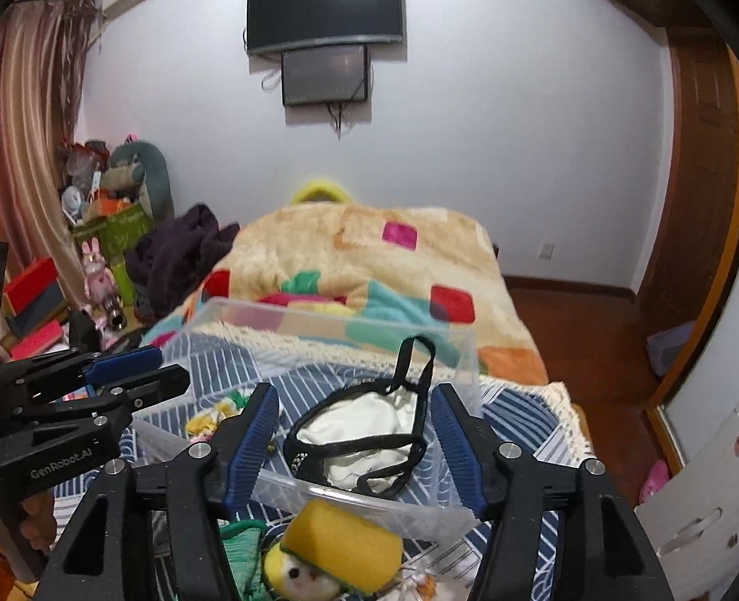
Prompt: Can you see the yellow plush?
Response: yes

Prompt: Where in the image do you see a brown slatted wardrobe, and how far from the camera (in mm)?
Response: I don't see any brown slatted wardrobe in this image.

